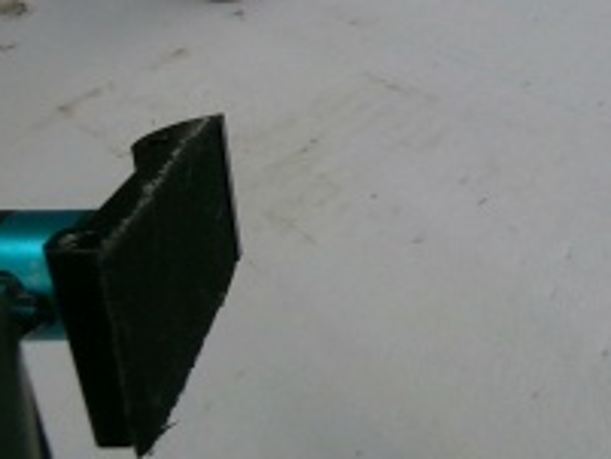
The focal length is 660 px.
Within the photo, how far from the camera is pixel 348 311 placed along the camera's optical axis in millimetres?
232

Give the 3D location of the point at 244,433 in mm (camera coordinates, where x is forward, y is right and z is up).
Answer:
(207, -17, -61)

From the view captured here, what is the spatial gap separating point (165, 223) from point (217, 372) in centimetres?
14.5

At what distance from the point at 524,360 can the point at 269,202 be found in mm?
124

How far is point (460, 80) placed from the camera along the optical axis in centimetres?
32.2

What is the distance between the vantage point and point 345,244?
0.255 m

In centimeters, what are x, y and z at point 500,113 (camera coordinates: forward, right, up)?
(29.6, 9.1, 5.4)

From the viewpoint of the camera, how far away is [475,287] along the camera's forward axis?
0.752 feet

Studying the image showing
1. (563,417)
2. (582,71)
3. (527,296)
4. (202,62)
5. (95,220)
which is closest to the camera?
(95,220)

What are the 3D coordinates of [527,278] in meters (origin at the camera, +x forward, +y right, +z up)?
(0.228, 0.079, -0.018)

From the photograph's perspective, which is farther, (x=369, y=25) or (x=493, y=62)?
(x=369, y=25)

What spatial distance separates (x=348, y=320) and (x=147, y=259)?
15.3cm

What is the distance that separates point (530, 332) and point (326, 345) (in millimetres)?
68

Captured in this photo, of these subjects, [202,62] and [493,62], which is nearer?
[493,62]

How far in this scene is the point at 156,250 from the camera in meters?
0.086

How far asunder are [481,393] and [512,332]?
0.082 feet

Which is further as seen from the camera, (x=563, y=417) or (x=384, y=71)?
(x=384, y=71)

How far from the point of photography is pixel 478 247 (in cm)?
24.2

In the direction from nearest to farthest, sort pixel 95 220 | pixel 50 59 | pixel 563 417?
pixel 95 220
pixel 563 417
pixel 50 59

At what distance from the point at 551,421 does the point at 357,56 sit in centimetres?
22.6

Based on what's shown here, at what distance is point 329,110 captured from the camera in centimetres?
32.1

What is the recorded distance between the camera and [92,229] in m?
0.078

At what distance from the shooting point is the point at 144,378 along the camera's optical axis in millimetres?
82
